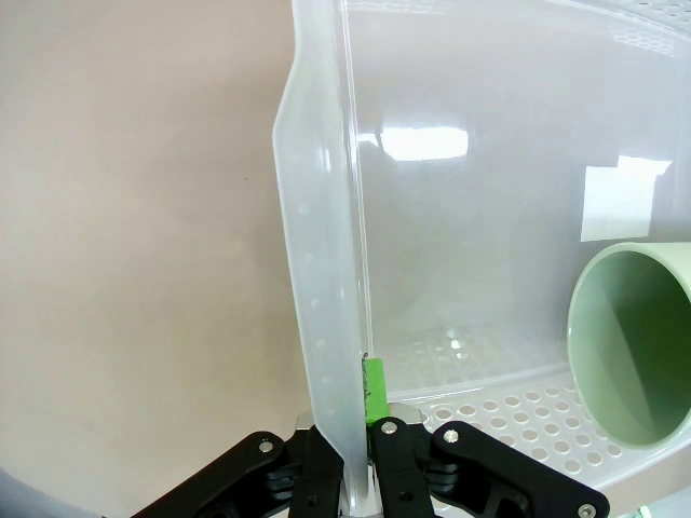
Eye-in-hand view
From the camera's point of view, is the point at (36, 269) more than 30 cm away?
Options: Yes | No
No
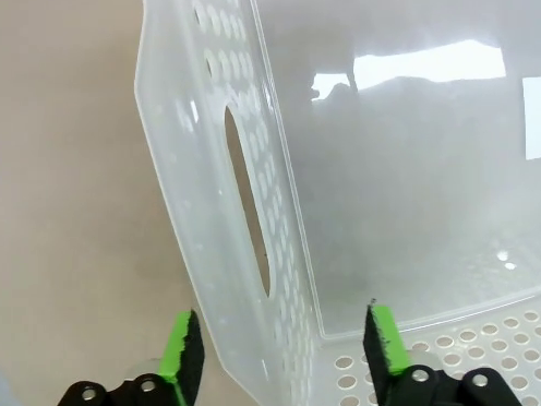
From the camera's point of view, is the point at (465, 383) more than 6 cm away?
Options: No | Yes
Yes
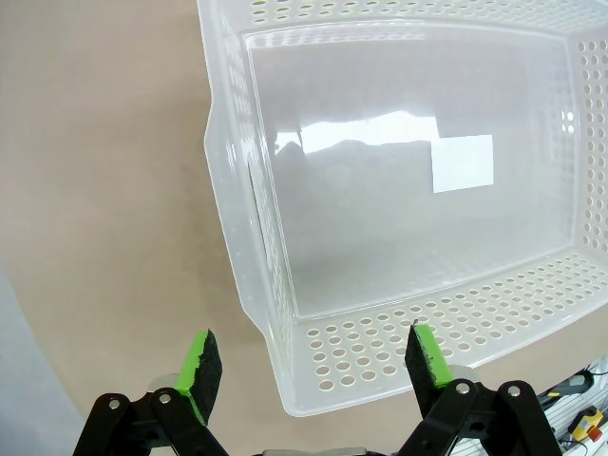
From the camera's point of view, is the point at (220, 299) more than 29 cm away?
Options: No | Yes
No
